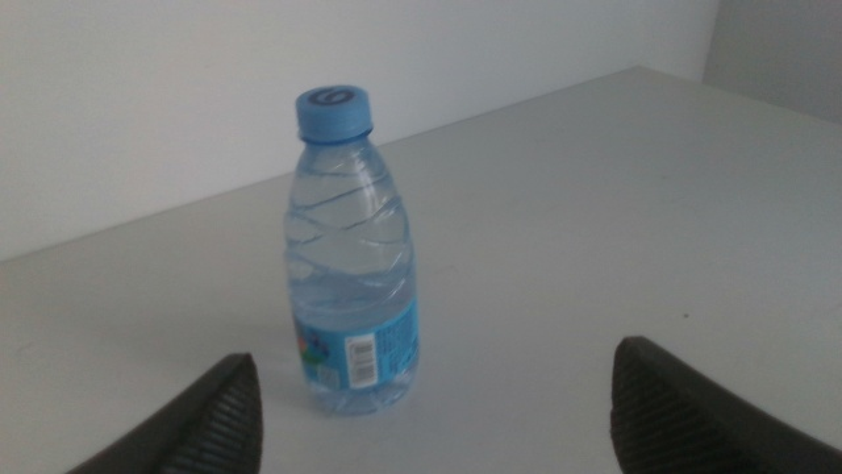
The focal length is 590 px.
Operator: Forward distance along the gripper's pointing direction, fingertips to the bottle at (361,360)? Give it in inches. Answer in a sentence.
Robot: The forward offset of the bottle at (361,360) from the gripper's fingertips along the tool axis is 6.3 inches.
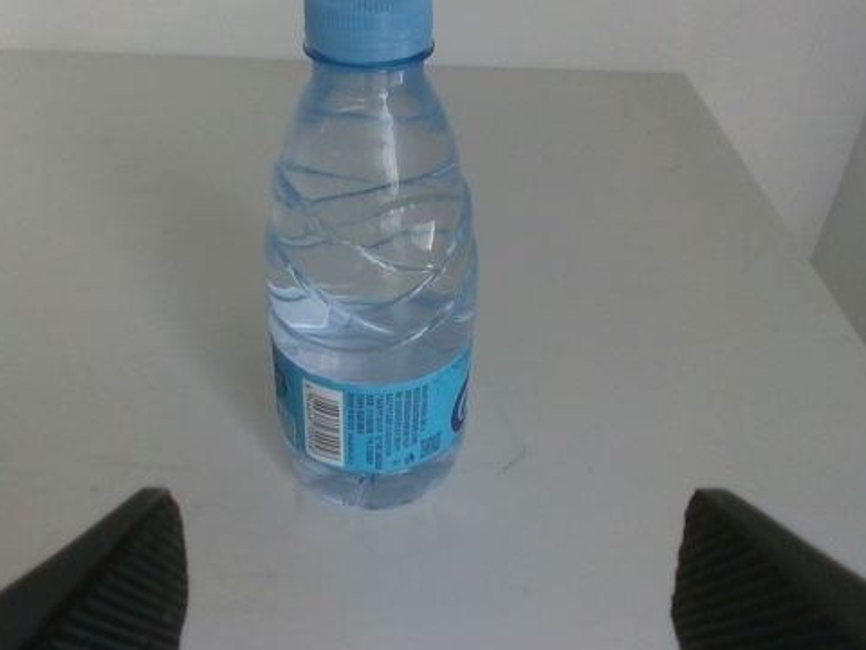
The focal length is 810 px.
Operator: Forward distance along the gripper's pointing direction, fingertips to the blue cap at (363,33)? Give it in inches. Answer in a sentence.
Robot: The forward offset of the blue cap at (363,33) from the gripper's fingertips along the tool axis is 4.1 inches.
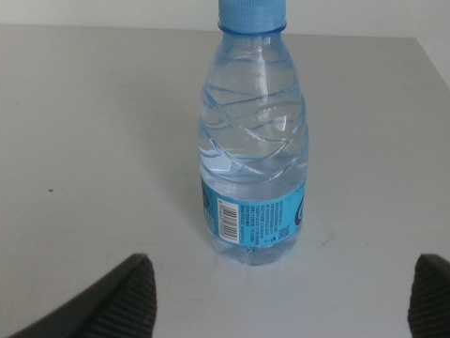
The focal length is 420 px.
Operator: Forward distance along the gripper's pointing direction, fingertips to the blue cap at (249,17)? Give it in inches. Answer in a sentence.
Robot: The forward offset of the blue cap at (249,17) from the gripper's fingertips along the tool axis is 4.1 inches.
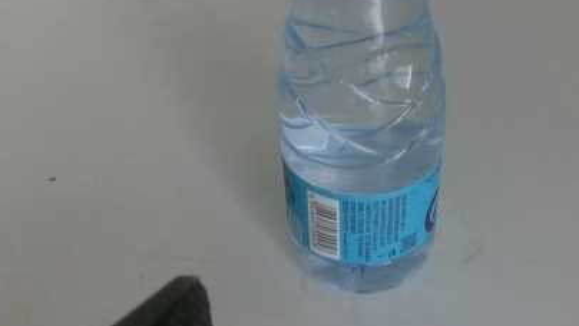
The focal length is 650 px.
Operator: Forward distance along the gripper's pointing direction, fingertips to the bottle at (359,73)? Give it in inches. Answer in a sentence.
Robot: The forward offset of the bottle at (359,73) from the gripper's fingertips along the tool axis is 4.4 inches.
